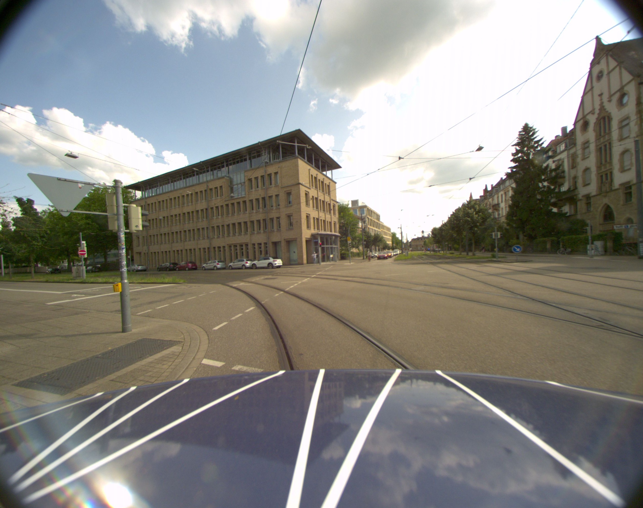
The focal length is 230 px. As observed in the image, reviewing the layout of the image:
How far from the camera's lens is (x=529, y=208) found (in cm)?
3419

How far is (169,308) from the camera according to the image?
26.8ft

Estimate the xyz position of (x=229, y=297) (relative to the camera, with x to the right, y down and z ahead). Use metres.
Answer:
(-3.93, 1.74, 9.53)

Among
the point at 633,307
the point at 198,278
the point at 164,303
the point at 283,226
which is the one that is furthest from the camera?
the point at 283,226

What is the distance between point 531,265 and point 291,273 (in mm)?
18385

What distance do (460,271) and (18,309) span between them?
22371mm

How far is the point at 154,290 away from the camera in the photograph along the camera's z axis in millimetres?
13402

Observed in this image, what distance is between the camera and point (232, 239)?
36577mm

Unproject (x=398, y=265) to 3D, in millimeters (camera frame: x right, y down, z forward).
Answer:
(7930, 927, 23678)

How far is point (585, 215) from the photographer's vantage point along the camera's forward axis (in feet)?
99.8

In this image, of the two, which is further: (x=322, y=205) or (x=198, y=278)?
(x=322, y=205)

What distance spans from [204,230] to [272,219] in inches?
593

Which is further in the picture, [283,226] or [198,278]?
[283,226]

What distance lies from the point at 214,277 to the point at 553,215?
153 ft

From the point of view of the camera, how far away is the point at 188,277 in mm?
22079

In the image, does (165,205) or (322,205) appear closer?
(322,205)

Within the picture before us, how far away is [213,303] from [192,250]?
3917cm

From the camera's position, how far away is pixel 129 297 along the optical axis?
37.3 ft

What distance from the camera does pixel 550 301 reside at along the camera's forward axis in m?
6.35

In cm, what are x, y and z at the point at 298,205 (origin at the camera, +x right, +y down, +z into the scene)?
(-331, -707, 3106)

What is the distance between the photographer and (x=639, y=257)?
58.3 feet

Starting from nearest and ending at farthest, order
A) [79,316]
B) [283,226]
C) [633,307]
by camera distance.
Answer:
[633,307] < [79,316] < [283,226]

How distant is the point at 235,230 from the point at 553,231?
50.0 meters
